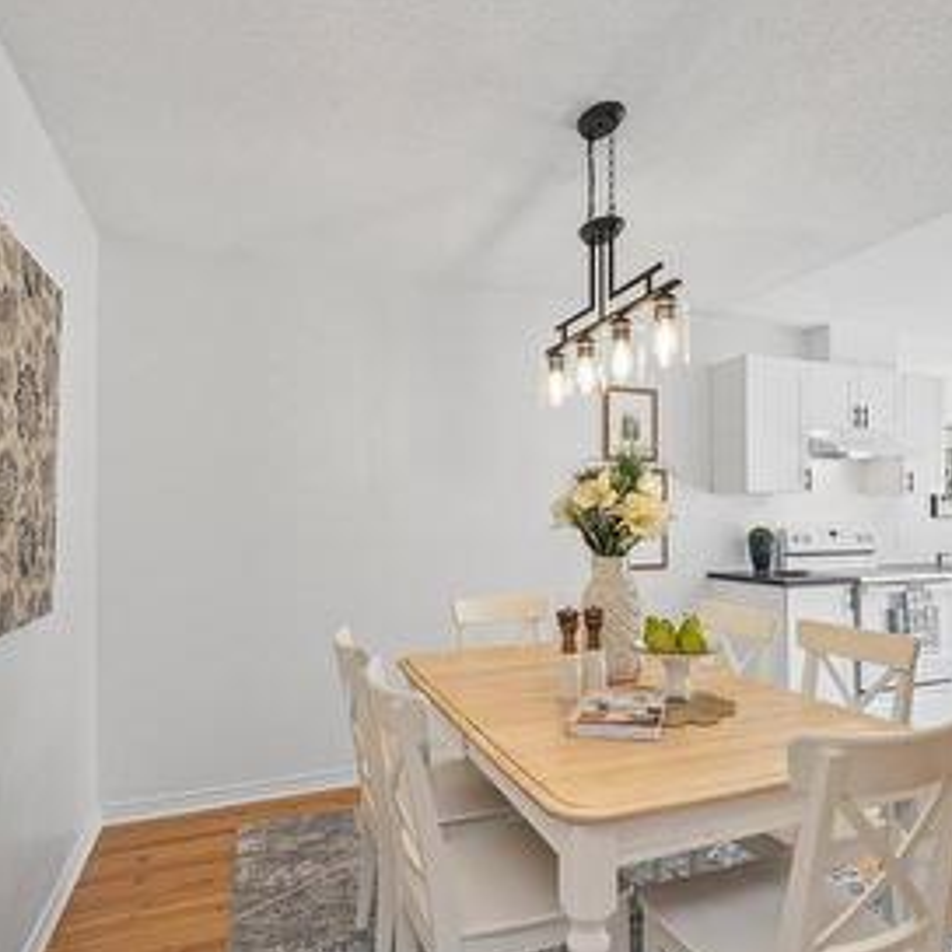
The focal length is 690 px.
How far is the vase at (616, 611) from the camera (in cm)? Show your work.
Edge pixels: (605, 557), (619, 683)
Actual size ≈ 35.0 cm
Apparent size = √((619 − 605)² + (683 − 557)²) = 127 px
Distance from the camera = focal length × actual size ÷ apparent size = 690 × 35.0 ÷ 127 = 190.2 cm
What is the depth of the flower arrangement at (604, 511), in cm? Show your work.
Edge pixels: (585, 547), (662, 471)
Actual size ≈ 28.6 cm
Apparent size = √((662 − 585)² + (547 − 471)²) = 108 px
Distance from the camera = focal length × actual size ÷ apparent size = 690 × 28.6 ÷ 108 = 182.7 cm
